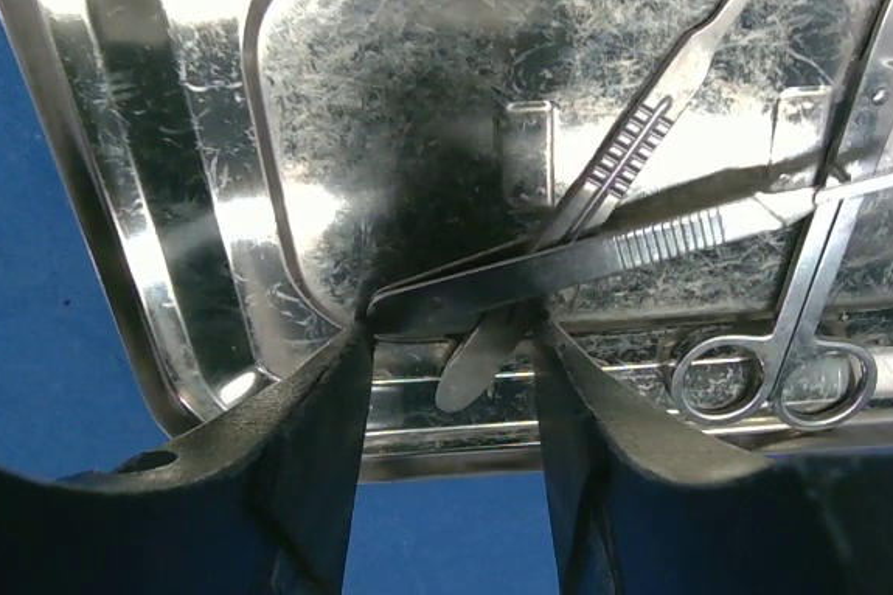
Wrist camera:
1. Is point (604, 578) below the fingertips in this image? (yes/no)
Yes.
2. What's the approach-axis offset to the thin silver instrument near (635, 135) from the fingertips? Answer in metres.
0.019 metres.
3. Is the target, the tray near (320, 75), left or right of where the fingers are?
Left.
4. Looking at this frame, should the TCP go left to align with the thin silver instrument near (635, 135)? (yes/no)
No.
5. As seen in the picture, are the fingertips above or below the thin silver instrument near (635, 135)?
Below.
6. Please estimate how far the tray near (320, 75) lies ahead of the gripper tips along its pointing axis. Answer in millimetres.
23 millimetres.
